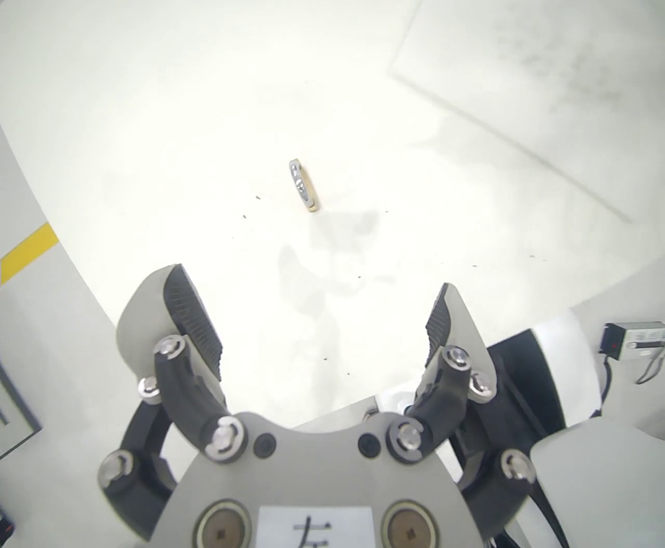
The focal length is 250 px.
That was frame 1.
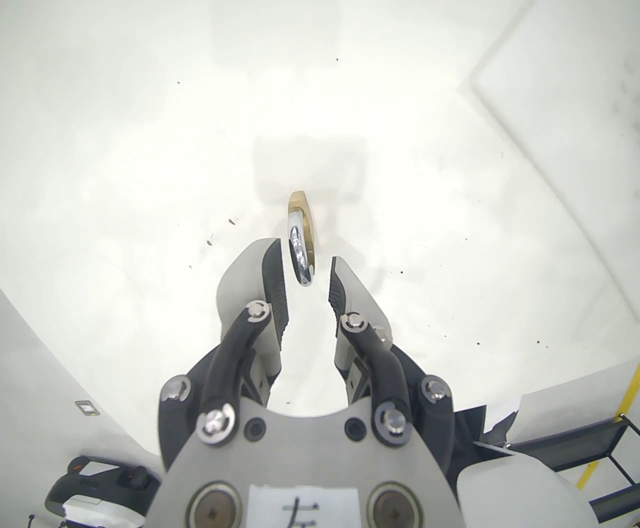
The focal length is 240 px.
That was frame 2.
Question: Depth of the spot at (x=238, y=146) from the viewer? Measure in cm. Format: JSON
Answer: {"estimate_cm": 14.3}

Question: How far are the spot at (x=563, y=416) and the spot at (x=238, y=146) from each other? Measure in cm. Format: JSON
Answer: {"estimate_cm": 217.8}

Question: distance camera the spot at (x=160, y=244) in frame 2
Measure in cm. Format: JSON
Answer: {"estimate_cm": 17.0}

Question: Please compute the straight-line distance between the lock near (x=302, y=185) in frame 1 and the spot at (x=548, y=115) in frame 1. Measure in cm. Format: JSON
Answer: {"estimate_cm": 23.8}

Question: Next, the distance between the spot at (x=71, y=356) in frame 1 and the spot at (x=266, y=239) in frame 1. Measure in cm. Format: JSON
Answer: {"estimate_cm": 148.1}

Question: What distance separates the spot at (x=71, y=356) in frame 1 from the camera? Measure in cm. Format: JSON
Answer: {"estimate_cm": 110.1}

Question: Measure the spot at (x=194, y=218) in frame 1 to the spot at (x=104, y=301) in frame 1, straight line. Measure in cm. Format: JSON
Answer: {"estimate_cm": 15.4}

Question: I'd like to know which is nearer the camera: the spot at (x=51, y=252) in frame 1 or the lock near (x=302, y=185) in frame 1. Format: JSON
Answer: {"estimate": "lock near (x=302, y=185) in frame 1"}

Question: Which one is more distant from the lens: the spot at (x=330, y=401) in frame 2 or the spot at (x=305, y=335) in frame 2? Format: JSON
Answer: {"estimate": "spot at (x=330, y=401) in frame 2"}

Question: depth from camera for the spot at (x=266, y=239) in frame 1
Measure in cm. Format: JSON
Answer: {"estimate_cm": 25.5}

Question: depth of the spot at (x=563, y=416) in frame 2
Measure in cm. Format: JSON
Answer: {"estimate_cm": 129.0}

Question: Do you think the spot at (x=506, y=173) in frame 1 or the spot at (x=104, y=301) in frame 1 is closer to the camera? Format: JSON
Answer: {"estimate": "spot at (x=506, y=173) in frame 1"}

